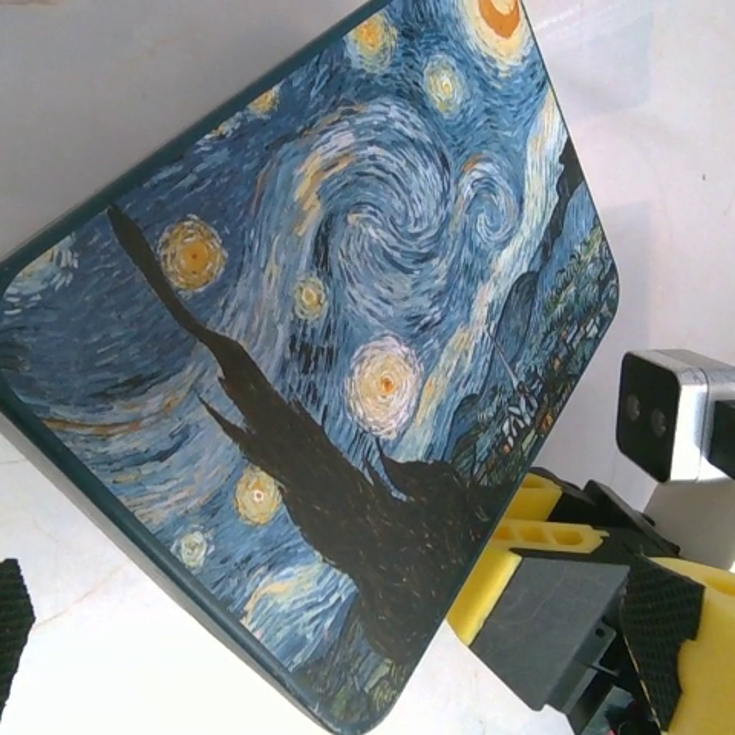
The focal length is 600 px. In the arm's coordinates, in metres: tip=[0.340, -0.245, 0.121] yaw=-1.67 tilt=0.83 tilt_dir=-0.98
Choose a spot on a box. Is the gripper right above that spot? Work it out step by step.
Box: pixel (325, 307)
Going straight down, the gripper lands at: (232, 550)
Error right in the picture ≈ 0.021 m
Error up in the picture ≈ 0.047 m
Picture right, in the arm's axes = (cos(yaw), sin(yaw)) = (cos(-1.67), sin(-1.67)) = (-0.099, -0.995)
Picture up, in the arm's axes = (-sin(yaw), cos(yaw)) = (0.995, -0.099)
Move = error right · picture right + error up · picture up = 0.021 · (-0.099, -0.995) + 0.047 · (0.995, -0.099) = (0.045, -0.026) m
New position = tip + move = (0.340, -0.245) + (0.045, -0.026) = (0.385, -0.271) m
Length of the move = √(0.045² + (-0.026)²) = 0.052 m
Lined up (within 0.02 m)? 0.052 ≥ 0.02, so no
